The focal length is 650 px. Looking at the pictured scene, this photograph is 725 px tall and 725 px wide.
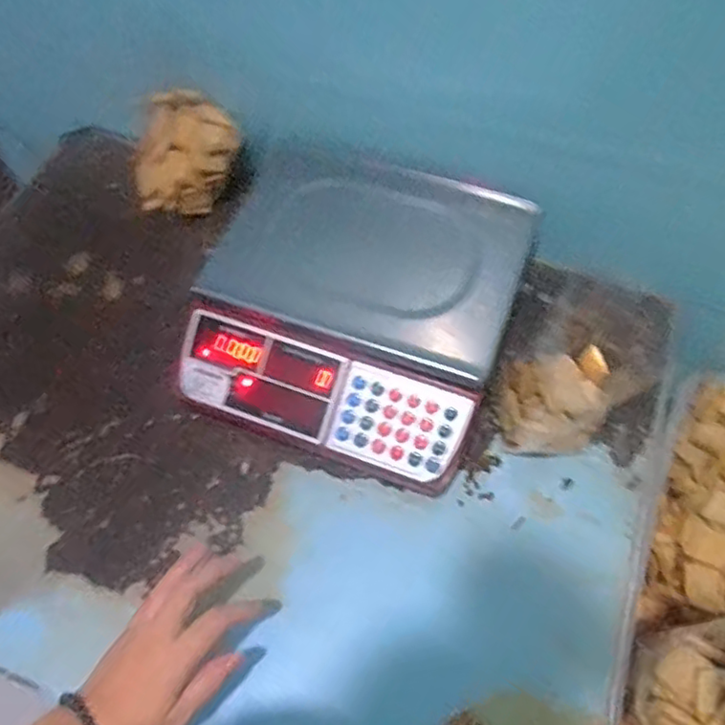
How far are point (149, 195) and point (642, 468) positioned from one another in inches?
24.98

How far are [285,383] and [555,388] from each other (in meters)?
0.258

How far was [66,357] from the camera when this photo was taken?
0.730 m

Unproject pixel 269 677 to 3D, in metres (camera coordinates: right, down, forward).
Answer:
(-0.082, 0.277, 0.575)

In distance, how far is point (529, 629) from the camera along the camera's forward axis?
1.914 ft

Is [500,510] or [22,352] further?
[22,352]

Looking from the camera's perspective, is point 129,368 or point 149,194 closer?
point 129,368

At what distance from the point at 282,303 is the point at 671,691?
471mm

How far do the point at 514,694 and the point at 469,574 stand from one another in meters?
0.107

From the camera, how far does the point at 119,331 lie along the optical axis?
737 millimetres

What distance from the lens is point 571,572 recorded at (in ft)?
1.986

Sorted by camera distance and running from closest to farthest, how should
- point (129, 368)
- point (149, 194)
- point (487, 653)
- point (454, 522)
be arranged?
point (487, 653) < point (454, 522) < point (129, 368) < point (149, 194)

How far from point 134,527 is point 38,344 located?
0.821 feet

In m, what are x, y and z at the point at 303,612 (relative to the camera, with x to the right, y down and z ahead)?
(-0.054, 0.230, 0.602)

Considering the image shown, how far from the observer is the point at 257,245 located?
26.66 inches

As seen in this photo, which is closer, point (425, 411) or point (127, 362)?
point (425, 411)

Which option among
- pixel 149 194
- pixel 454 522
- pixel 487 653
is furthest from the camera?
pixel 149 194

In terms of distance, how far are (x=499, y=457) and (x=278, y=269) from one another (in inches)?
11.61

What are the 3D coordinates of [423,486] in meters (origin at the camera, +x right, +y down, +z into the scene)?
(0.057, 0.115, 0.609)

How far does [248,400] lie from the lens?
0.650 meters

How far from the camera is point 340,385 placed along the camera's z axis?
630mm

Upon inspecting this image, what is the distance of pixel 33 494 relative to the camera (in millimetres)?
659

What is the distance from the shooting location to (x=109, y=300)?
0.763m
